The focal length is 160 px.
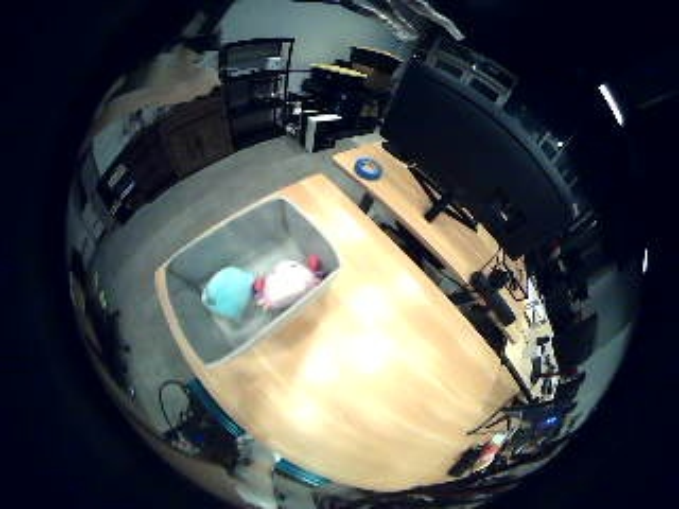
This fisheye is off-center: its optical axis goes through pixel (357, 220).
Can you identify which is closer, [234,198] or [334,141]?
[234,198]

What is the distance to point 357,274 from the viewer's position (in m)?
0.476

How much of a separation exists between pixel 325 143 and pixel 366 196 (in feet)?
4.463

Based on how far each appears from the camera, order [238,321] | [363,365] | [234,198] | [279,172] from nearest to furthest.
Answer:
[238,321]
[363,365]
[234,198]
[279,172]

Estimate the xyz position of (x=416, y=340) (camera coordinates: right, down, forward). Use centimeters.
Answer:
(19.4, 32.2, 41.1)

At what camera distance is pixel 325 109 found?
6.095 ft

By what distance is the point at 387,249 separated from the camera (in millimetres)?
551

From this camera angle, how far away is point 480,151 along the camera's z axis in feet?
1.276

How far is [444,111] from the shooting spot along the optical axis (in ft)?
1.311

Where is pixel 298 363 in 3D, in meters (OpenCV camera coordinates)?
(-0.137, 0.318, 0.312)

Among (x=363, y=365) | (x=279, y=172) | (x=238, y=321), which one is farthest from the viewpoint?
(x=279, y=172)

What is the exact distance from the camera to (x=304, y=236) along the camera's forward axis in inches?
15.39

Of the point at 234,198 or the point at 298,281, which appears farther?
the point at 234,198

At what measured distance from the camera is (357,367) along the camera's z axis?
33.9cm

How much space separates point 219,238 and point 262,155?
1882 millimetres

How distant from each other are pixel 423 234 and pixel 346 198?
1.058 feet

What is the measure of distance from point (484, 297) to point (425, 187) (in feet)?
1.732

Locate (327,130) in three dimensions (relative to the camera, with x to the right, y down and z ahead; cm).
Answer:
(-32.9, -133.7, 178.9)

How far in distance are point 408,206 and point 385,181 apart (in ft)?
0.486

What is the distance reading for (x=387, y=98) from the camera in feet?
7.606

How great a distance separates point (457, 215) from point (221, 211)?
177.3 cm

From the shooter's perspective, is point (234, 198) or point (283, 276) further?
point (234, 198)

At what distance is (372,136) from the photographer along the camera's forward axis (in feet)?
8.598
